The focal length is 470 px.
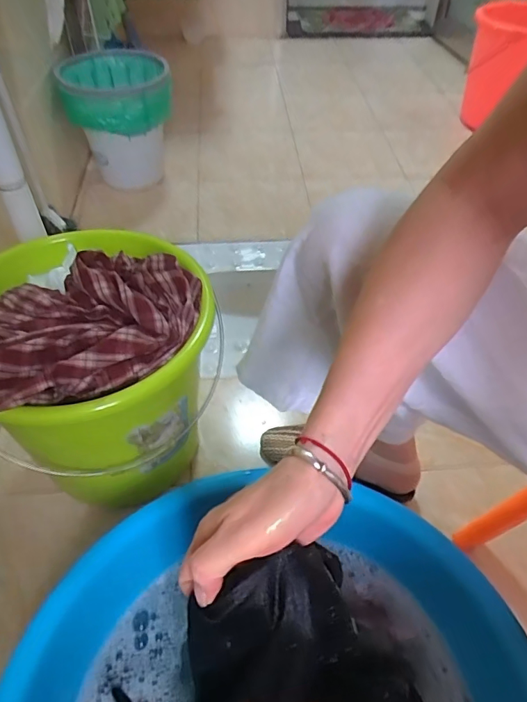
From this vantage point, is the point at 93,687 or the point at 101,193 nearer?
the point at 93,687

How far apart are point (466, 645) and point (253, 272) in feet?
2.701

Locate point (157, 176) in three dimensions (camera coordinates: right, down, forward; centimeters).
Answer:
(-28.8, -47.5, 127.1)

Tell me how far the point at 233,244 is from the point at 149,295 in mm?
626

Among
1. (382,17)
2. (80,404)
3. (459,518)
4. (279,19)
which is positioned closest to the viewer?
(80,404)

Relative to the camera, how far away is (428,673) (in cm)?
51.3

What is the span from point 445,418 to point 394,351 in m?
0.174

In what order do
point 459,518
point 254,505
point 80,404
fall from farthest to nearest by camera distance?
point 459,518
point 80,404
point 254,505

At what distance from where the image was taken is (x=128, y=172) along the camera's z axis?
1212 millimetres

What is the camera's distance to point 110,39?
121.3cm

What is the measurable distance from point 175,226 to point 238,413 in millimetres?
616

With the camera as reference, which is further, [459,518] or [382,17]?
[382,17]

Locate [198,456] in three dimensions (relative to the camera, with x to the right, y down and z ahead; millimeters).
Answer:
(-105, 171, 753)

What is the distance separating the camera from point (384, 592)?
1.854 ft

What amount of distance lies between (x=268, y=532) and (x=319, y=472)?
4.6 cm

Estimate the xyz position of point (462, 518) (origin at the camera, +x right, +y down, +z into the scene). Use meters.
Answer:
(0.290, 0.244, 0.682)

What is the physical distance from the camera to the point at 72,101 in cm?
103.9

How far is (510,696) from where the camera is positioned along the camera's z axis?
43.2cm

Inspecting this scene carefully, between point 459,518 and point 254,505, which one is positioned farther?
point 459,518

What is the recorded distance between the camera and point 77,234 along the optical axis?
655 mm

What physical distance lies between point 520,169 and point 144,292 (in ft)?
1.271

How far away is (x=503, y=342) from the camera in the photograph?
365 millimetres

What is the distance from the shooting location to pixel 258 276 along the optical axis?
109.8 cm
